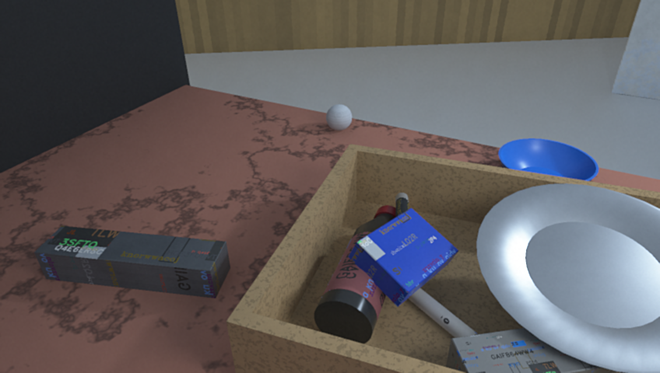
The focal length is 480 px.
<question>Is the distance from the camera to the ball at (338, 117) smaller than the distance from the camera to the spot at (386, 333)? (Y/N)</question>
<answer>N</answer>
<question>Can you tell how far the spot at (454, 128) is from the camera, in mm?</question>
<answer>2214 mm</answer>
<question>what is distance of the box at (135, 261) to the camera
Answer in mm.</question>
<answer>468 mm</answer>
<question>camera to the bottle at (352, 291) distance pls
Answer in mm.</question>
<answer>406 mm</answer>
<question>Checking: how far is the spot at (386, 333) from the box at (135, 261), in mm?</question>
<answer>251 mm</answer>
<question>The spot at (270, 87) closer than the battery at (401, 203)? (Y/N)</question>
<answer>N</answer>
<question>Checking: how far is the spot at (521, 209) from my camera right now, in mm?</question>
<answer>465 mm</answer>
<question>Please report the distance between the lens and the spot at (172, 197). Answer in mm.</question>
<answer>630 mm</answer>
